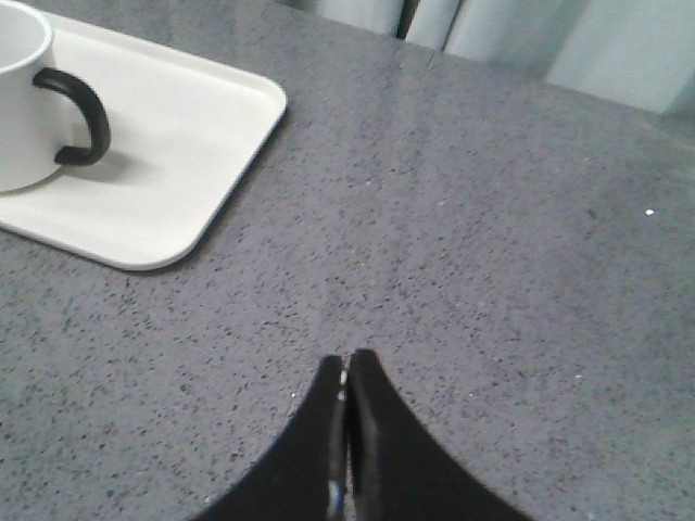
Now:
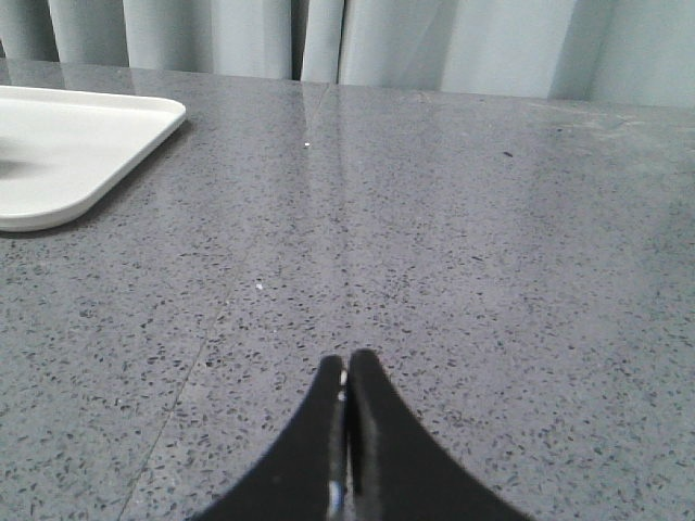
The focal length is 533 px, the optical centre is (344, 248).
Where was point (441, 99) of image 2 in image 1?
[547, 99]
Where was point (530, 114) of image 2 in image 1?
[636, 142]
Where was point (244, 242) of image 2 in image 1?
[320, 313]
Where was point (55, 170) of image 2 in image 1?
[163, 177]
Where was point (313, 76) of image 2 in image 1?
[420, 34]
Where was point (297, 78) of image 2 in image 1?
[402, 35]
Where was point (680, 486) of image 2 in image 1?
out of view
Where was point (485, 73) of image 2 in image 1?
[606, 68]
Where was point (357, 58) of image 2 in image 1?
[471, 28]
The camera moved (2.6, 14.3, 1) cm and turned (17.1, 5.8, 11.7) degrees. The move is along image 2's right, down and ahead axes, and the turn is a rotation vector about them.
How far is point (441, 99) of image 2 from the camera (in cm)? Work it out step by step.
Match in image 1: (547, 99)
Lens distortion: small
With the camera's turn undone = (547, 99) rotated by (-17.1, -5.8, -11.7) degrees = (464, 233)
Parallax in y = 233 - 99 = 134 px
Pixels from centre = 233 - 248 = -15 px
Depth = (focal length · move down - pixels from centre · move ahead) / parallax = (533 · 14.3 - (-15) · 1) / 134 = (7621.9 - (-15)) / 134 = 7636.9 / 134 = 57.0 cm
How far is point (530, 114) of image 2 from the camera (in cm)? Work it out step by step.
Match in image 1: (636, 142)
Lens distortion: small
With the camera's turn undone = (636, 142) rotated by (-17.1, -5.8, -11.7) degrees = (553, 255)
Parallax in y = 255 - 114 = 141 px
Pixels from centre = 255 - 248 = 7 px
Depth = (focal length · move down - pixels from centre · move ahead) / parallax = (533 · 14.3 - 7 · 1) / 141 = (7621.9 - 7) / 141 = 7614.9 / 141 = 54.0 cm
